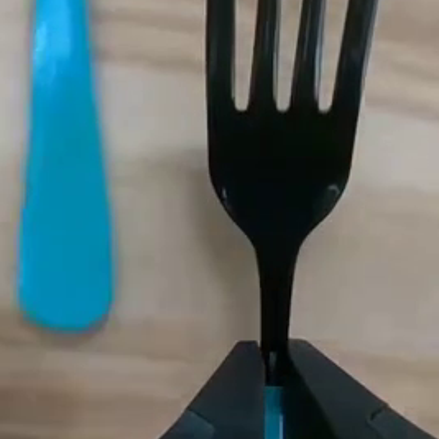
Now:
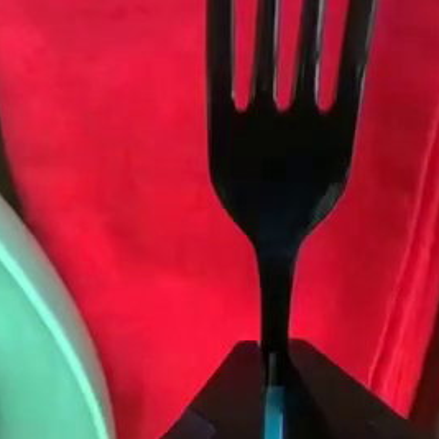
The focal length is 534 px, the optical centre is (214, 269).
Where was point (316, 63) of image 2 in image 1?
moved
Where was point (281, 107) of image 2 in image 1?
moved
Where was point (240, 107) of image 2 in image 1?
moved
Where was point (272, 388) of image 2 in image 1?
on the gripper
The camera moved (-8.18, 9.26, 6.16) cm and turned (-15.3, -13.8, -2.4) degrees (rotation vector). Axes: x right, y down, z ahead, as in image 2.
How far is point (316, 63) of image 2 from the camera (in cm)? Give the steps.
Match in image 1: it moved, so can't triangulate
Depth ≈ 8.8 cm
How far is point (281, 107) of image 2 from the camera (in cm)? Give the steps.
Match in image 1: it moved, so can't triangulate
Depth ≈ 9.2 cm
